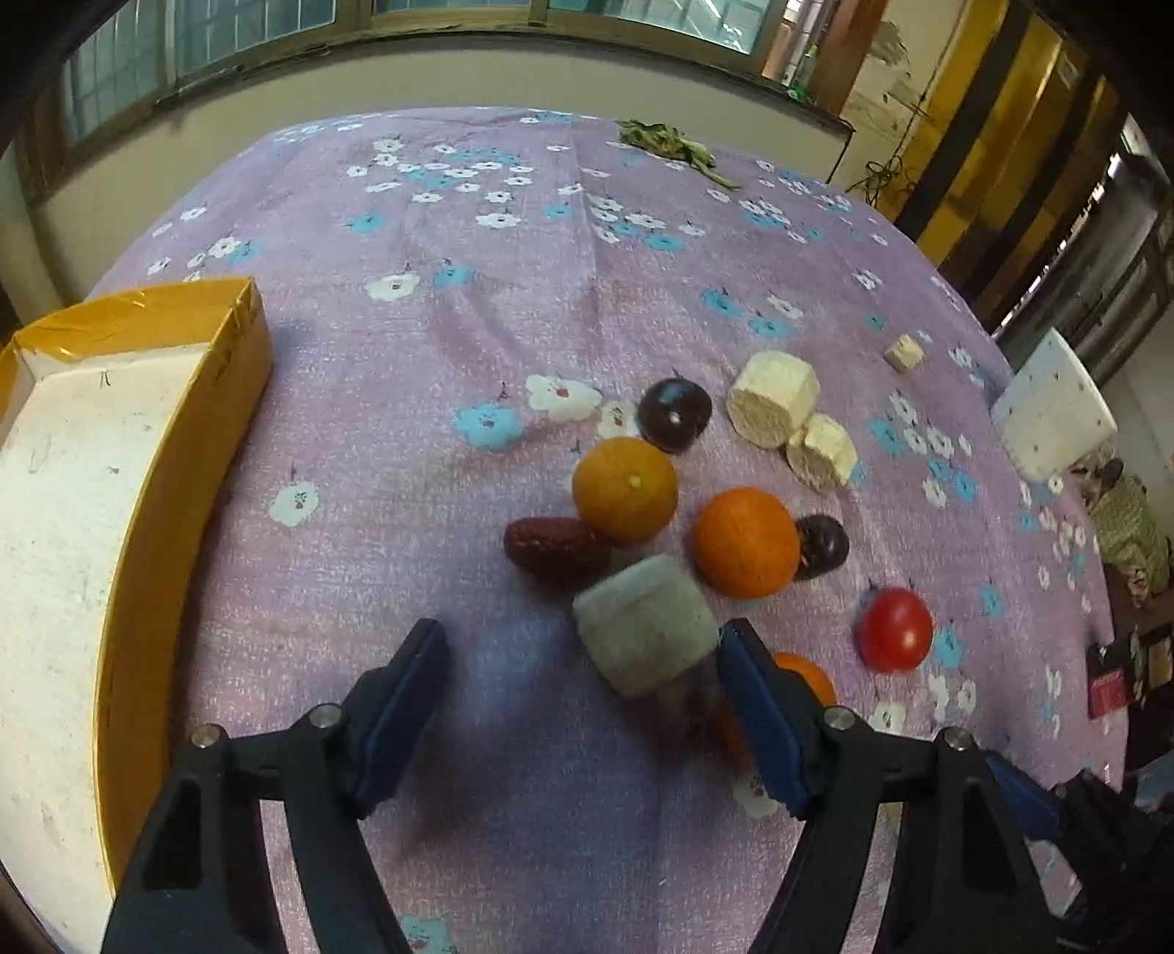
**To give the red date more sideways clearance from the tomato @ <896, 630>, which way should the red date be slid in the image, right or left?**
left

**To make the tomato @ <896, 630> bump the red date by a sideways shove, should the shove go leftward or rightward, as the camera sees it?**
leftward

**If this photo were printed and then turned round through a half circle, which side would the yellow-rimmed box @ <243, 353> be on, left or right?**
right

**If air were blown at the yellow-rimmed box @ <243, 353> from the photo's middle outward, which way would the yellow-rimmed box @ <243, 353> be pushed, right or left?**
left

